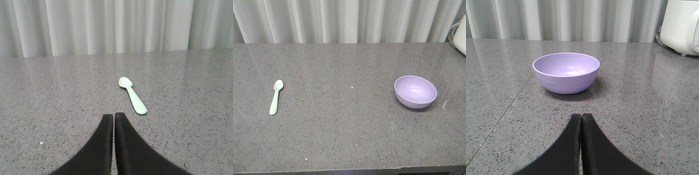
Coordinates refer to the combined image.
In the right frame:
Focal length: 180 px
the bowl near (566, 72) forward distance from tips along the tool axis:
30.2 cm.
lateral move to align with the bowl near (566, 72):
Left: 3.5 cm.
